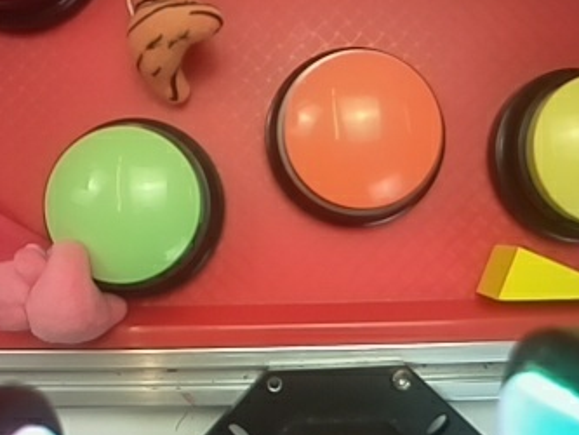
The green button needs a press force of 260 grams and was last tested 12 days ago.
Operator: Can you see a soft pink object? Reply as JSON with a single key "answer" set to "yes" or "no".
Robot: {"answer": "yes"}
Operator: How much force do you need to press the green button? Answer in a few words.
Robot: 260 grams
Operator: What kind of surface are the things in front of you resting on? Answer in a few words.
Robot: A red, textured surface
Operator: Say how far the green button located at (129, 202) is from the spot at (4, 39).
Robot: 4.7in
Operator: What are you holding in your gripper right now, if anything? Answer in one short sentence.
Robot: I'm not holding anything.
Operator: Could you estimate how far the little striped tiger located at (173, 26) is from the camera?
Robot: 9.7in
